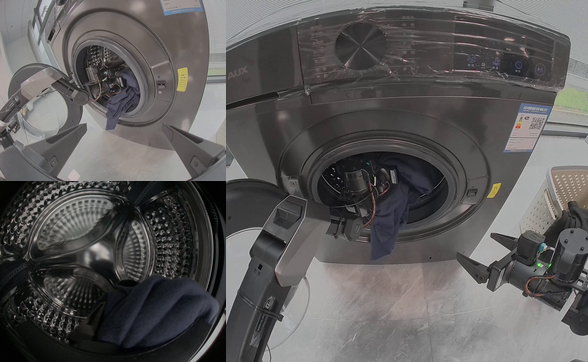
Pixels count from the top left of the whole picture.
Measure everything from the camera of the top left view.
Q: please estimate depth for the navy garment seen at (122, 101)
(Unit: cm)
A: 31.6cm
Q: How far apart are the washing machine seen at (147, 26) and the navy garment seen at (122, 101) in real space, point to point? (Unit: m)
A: 0.261m
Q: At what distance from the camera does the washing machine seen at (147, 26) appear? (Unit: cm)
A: 10.6cm
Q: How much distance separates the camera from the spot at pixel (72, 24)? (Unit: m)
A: 0.188m
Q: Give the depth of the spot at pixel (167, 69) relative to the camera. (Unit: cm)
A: 13.3cm
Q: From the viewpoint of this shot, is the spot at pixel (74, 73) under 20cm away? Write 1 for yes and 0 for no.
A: 0
